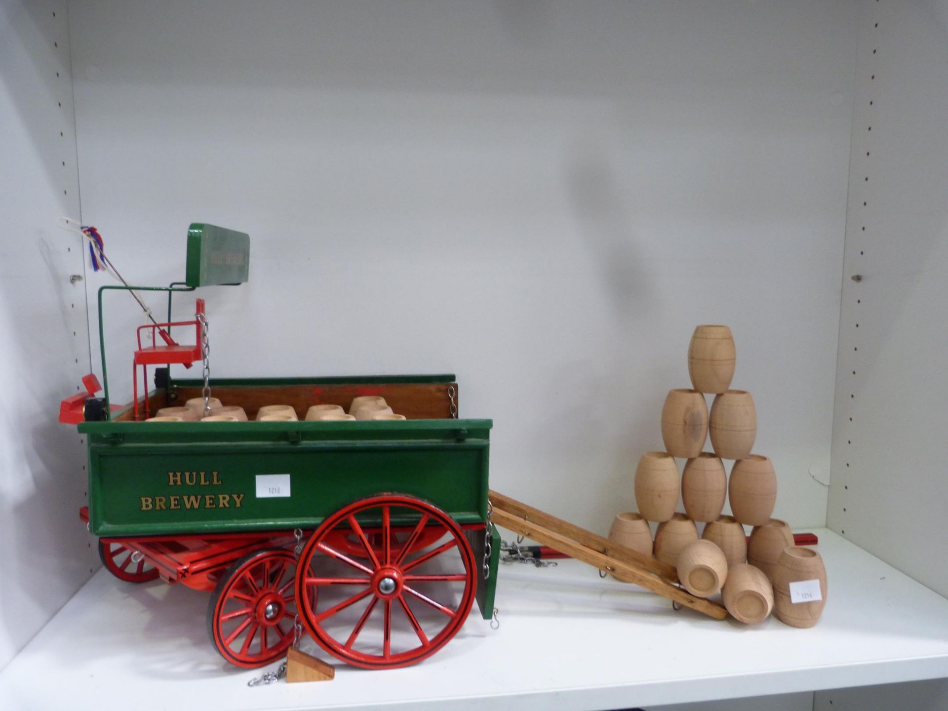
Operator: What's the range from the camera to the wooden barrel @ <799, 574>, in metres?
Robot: Approx. 0.89 metres.
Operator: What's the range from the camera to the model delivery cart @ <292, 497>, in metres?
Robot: Approx. 0.82 metres.
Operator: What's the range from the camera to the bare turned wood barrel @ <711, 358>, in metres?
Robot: Approx. 0.96 metres.
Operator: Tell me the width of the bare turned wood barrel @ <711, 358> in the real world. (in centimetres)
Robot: Approx. 6 centimetres.
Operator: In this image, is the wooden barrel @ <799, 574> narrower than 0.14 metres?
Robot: Yes.
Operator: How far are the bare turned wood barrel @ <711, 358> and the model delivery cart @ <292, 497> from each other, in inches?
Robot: Approx. 20 inches.
